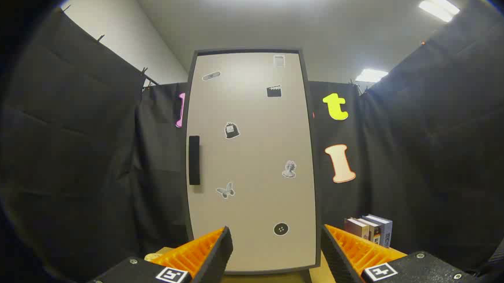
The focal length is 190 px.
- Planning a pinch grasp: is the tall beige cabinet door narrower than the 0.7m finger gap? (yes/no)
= yes
